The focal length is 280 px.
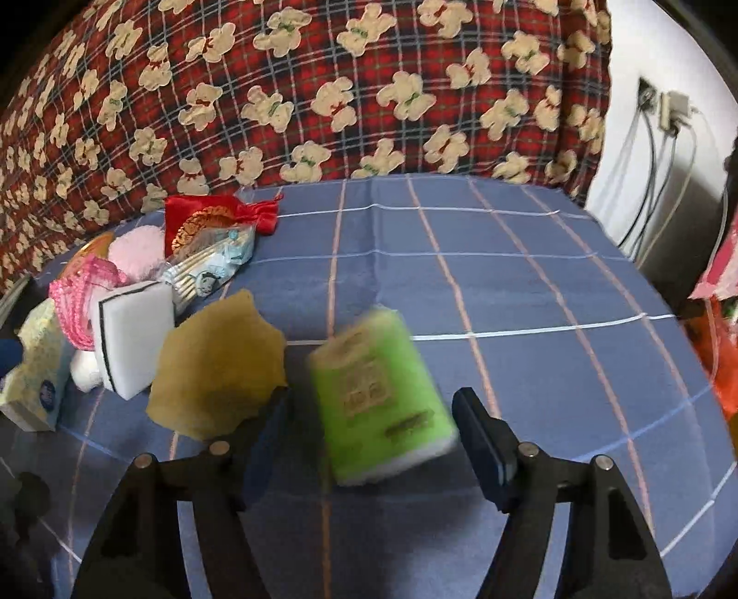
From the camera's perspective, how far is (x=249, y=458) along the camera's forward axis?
0.067 metres

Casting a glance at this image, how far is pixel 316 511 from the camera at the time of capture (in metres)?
0.104

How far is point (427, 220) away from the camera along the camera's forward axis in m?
0.278

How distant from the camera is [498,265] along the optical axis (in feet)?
0.735

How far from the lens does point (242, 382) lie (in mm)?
109

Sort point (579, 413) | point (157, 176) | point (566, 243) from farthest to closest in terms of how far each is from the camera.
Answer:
point (157, 176) > point (566, 243) > point (579, 413)

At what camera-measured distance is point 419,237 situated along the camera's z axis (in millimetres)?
253

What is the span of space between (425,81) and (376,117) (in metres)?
0.085

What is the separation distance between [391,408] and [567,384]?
122 mm

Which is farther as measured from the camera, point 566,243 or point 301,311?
point 566,243

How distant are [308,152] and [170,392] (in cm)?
36.0

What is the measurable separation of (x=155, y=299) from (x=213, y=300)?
0.227 ft

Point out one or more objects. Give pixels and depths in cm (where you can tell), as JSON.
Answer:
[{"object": "red pouch", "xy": [208, 217], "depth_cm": 19.5}, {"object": "yellow tissue box", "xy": [39, 369]}, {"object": "plaid bear-print fabric", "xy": [295, 92], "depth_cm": 27.3}, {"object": "white sponge", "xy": [132, 339], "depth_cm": 12.1}, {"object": "green tissue pack", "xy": [381, 396], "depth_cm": 10.5}, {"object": "tan sponge", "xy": [217, 369], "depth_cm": 10.7}]

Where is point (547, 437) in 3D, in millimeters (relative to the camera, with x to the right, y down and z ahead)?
(94, 65, 121)

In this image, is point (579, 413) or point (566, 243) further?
point (566, 243)

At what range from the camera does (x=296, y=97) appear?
10.96 inches

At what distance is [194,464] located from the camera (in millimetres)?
62

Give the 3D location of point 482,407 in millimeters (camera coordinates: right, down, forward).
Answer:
(40, 33, 95)
